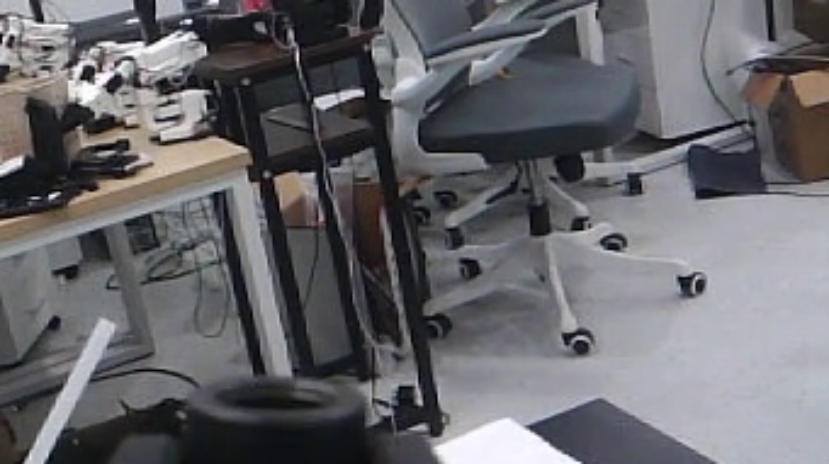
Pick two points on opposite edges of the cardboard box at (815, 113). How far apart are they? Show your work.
Real span: about 29.8 cm
Edge pixels: (812, 71), (821, 178)
Span in pixels = sqrt((821 - 812)^2 + (178 - 71)^2) = 107 px
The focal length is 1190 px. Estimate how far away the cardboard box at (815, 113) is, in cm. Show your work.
Depth = focal length * real span / span in pixels = 1190 * 29.8 / 107 = 331.4 cm
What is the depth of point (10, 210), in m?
1.867
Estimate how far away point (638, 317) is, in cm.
274.3
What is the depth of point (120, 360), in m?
3.170
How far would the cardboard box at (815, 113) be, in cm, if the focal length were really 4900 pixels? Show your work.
Depth = focal length * real span / span in pixels = 4900 * 29.8 / 107 = 1364.7 cm
